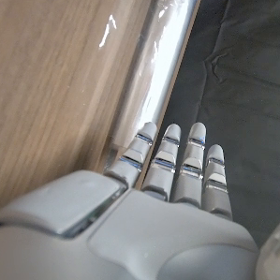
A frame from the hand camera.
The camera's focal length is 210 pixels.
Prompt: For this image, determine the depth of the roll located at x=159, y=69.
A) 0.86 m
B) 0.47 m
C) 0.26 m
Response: C

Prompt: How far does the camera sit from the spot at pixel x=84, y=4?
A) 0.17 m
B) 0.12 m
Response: A

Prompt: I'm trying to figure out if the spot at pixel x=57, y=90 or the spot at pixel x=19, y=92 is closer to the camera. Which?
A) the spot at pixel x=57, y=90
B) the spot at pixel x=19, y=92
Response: B

